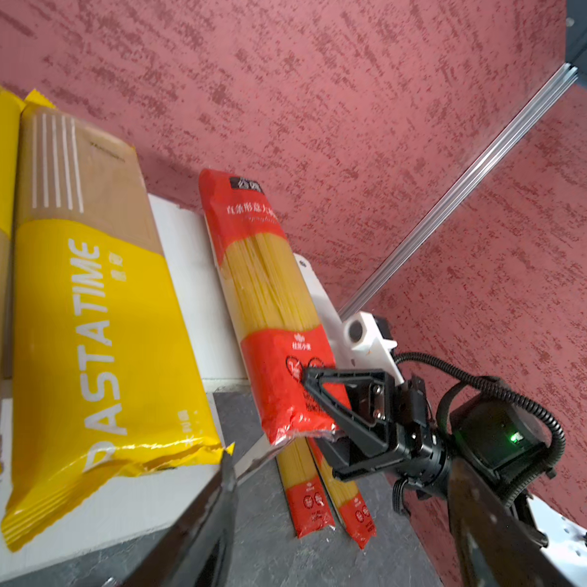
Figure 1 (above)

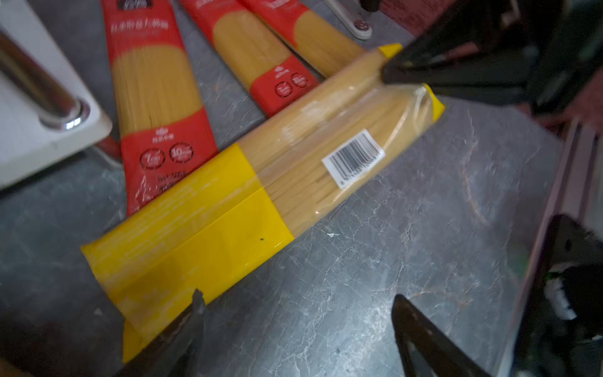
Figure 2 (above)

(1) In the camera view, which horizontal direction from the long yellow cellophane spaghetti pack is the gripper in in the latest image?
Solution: right
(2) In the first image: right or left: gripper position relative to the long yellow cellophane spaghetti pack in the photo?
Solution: right
